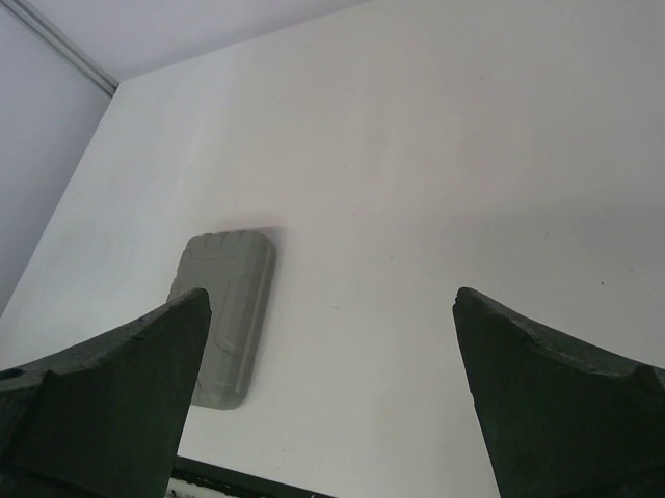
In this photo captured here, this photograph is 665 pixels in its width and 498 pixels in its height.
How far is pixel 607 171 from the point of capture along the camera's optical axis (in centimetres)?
37.9

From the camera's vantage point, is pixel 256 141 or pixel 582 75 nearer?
pixel 582 75

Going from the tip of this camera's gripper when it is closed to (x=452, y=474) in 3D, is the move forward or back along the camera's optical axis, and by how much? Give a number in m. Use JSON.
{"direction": "forward", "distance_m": 0.176}

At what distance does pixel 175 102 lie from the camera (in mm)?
763

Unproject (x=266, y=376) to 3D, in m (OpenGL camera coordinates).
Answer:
(-0.074, -0.136, -0.433)

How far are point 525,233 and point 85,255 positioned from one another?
2.160 ft

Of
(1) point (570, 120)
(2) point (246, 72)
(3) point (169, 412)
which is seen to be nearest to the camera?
(3) point (169, 412)

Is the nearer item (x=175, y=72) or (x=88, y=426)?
(x=88, y=426)

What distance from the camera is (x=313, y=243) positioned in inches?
19.03

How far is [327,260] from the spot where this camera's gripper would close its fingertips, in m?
0.314

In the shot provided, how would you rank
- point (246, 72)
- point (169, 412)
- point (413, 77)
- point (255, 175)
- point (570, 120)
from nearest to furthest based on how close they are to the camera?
point (169, 412) < point (570, 120) < point (413, 77) < point (255, 175) < point (246, 72)

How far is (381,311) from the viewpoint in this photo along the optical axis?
41.1 centimetres

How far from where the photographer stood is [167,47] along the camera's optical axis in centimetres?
83.6

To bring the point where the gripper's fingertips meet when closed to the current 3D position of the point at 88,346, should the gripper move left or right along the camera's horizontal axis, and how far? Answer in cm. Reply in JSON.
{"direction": "left", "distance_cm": 5.4}

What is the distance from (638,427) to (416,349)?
32.9 cm

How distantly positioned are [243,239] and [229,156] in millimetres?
210

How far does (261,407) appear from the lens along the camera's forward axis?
0.420 metres

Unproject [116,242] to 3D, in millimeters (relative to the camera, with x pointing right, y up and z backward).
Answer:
(-351, 11, -647)

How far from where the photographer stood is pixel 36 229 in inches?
32.10

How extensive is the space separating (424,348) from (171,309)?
30.2cm

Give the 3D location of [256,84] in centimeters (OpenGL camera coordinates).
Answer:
(-13.4, 27.6, -67.9)

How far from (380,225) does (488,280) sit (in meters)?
0.132

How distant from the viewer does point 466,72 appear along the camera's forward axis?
50.4 centimetres

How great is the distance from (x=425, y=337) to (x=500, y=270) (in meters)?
0.095

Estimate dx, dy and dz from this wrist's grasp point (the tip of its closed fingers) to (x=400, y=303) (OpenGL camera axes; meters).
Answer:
(0.067, -0.038, -0.257)

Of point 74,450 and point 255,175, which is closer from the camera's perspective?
point 74,450

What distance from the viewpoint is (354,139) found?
20.87 inches
